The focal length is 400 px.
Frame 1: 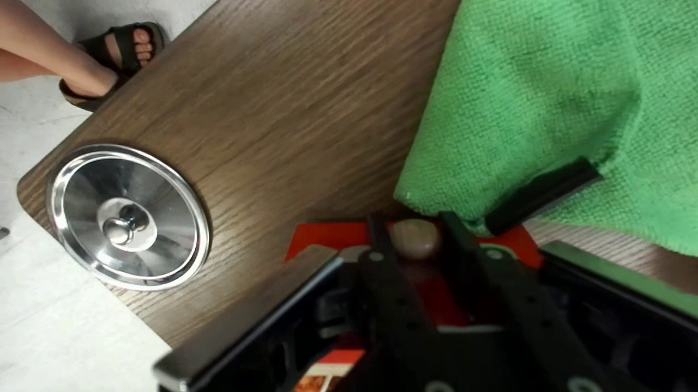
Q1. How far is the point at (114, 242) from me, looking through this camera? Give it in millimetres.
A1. 245mm.

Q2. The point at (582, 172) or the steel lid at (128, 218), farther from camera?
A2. The steel lid at (128, 218).

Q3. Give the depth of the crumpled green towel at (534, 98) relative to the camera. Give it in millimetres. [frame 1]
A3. 171mm.

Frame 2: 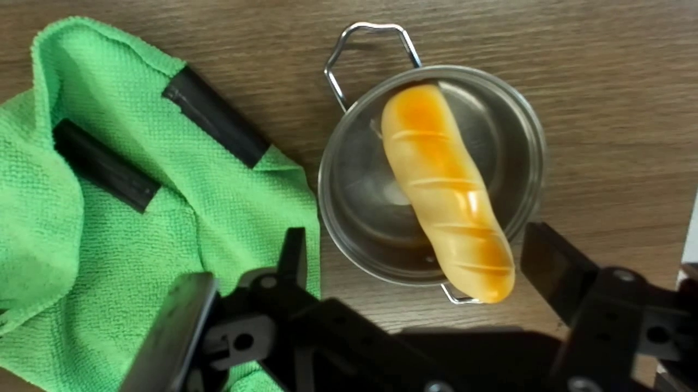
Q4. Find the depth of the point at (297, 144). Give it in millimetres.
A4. 194mm.

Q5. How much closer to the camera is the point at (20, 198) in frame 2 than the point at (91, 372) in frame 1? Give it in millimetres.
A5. 1196mm.

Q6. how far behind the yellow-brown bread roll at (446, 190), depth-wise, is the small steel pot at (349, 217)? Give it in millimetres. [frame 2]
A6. 36mm.

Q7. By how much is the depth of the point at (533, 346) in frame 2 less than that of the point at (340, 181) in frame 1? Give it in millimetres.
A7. 126mm.

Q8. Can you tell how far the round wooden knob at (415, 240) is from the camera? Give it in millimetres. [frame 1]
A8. 154mm.

